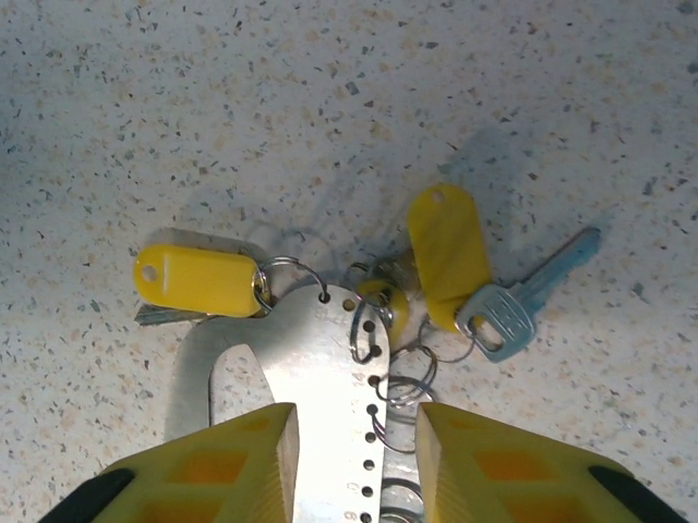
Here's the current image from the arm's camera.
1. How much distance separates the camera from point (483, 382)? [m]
Around 0.143 meters
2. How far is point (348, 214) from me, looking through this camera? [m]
Around 0.144 meters
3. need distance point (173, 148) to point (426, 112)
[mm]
Around 89 millimeters
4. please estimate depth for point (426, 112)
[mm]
Around 137 millimeters
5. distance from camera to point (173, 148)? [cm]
Around 15.0 centimeters
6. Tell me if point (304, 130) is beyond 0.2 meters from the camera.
Nope
